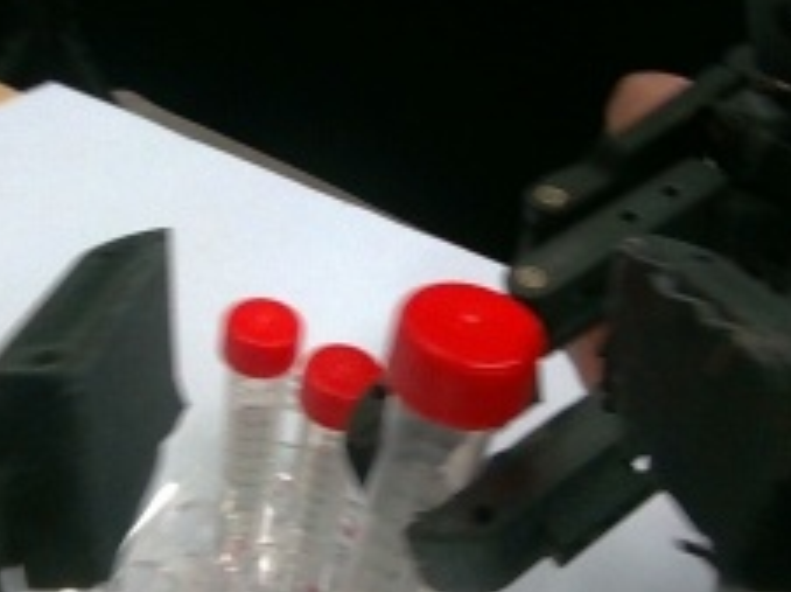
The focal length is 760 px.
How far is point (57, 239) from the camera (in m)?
0.42
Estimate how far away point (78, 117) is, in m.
0.54
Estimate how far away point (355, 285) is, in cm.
42.8
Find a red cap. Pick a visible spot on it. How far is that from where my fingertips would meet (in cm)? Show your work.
Where the fingertips would meet: pixel (387, 310), depth ≈ 11.4 cm
Red cap: pixel (467, 338), depth ≈ 10.3 cm
Forward = object depth - fingertip depth = 10.3 - 11.4 = -1.1 cm
Right of the fingertips ≈ 1.0 cm
Down from the fingertips ≈ 0.3 cm
Straight-line distance = √(forward² + right² + down²) = √((-1.1)² + 1.0² + 0.3²) = 1.5 cm
